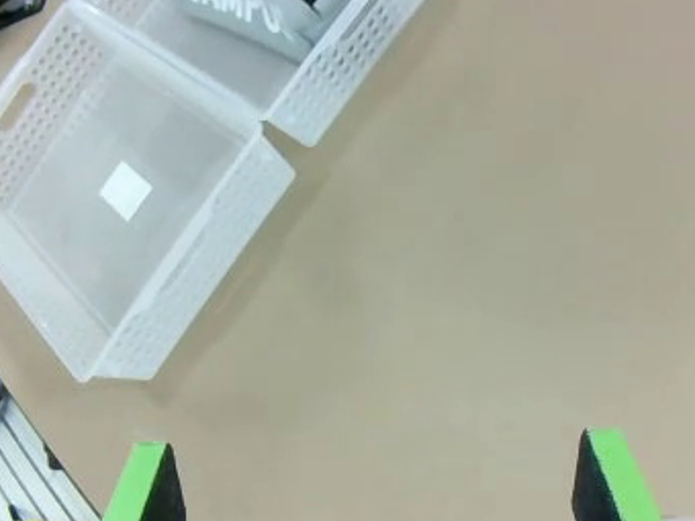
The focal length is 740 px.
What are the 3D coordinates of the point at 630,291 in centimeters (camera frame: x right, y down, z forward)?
(16.8, 1.9, 42.0)

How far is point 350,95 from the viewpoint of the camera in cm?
54.1

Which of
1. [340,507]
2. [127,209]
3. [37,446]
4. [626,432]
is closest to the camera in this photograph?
[626,432]

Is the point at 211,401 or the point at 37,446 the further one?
the point at 37,446

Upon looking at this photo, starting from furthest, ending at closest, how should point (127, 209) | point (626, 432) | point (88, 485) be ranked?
point (127, 209), point (88, 485), point (626, 432)

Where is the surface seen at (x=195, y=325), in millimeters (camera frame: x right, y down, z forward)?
(-113, 49, 542)

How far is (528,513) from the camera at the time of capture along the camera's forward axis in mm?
408

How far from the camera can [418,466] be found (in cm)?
44.4

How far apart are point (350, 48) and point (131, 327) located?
243 mm

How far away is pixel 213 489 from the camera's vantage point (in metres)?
0.498

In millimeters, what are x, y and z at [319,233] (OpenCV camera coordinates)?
(-19, -19, 520)

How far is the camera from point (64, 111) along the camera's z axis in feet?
2.178

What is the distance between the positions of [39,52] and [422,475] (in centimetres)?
49.0

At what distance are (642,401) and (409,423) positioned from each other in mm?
143

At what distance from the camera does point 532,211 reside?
18.12 inches

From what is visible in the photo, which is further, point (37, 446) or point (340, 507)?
point (37, 446)

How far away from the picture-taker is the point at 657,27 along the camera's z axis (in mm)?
458

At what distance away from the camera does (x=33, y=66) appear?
0.621m

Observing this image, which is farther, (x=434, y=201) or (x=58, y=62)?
(x=58, y=62)

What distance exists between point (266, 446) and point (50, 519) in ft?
1.254

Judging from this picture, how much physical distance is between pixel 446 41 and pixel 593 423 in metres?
0.288

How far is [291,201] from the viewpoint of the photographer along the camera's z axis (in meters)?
0.539

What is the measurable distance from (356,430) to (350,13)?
27.2cm
